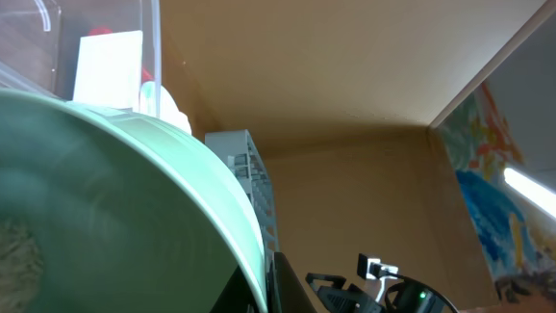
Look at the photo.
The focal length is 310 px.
Input: From the camera, how far is the surface at 335,176 (cm)?
Output: Roughly 121.8 centimeters
Input: distance from the surface at 469,74 to the surface at 537,1 (cm)?
Output: Roughly 25.8 centimeters
Input: What's the length of the vector from the surface at 376,235 to the surface at 208,138 (cm)?
Output: Roughly 73.2 centimeters
Input: How far is the surface at 447,191 from me, looking through this camera (cm)?
Output: Roughly 115.8 centimeters
